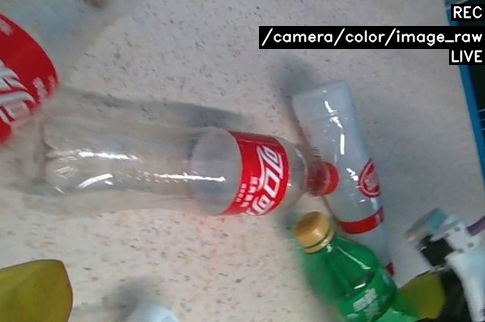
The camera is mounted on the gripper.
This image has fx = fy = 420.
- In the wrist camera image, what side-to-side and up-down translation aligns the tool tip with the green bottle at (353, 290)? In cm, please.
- The offset is 6 cm to the right and 20 cm down.
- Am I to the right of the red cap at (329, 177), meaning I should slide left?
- No
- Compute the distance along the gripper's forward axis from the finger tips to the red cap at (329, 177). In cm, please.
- I'd say 24 cm.
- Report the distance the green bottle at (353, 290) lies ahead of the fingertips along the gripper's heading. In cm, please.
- 18 cm ahead.
